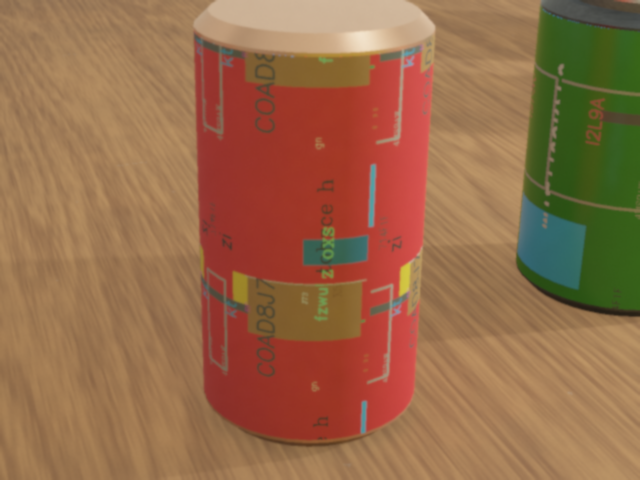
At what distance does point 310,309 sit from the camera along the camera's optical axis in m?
0.302

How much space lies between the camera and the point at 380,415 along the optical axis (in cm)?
32.4

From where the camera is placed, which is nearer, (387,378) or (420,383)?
(387,378)

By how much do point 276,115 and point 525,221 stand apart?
16.5cm

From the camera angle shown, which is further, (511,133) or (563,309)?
(511,133)

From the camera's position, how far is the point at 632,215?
15.12 inches

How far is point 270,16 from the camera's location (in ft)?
0.960

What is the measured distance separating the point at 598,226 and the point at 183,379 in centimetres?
15.4

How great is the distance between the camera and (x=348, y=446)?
12.79 inches

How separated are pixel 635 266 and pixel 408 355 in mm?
109

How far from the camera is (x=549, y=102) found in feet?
1.282

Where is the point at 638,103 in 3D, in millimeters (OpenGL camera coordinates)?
(106, 45, -369)

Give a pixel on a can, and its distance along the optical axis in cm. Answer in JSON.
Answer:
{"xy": [311, 212], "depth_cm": 29.0}

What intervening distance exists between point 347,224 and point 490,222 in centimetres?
20.3

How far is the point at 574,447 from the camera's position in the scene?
1.071 feet

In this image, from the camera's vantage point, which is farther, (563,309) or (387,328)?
(563,309)

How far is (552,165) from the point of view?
39.5 cm

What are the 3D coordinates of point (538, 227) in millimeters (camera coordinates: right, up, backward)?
(81, 5, -409)
